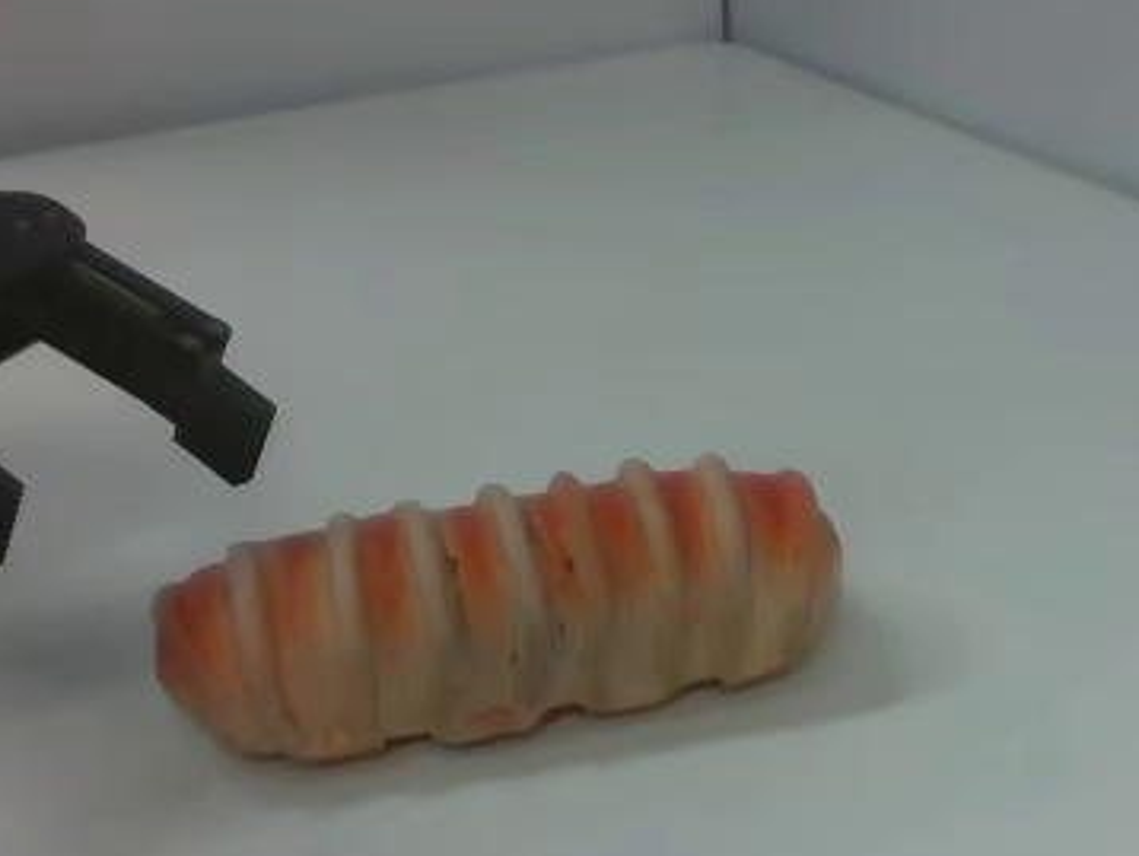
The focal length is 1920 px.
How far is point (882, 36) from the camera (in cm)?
81.8
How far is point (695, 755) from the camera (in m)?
0.395
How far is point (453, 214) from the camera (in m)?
0.726
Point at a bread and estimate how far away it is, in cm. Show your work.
Pixel: (504, 609)
Edges: (159, 679), (840, 546)
Size in pixels = √((840 - 159)² + (679 - 546)²) = 694 px
Actual size ≈ 14.5 cm
Depth = focal length · actual size / size in pixels = 1920 · 14.5 / 694 = 40.1 cm
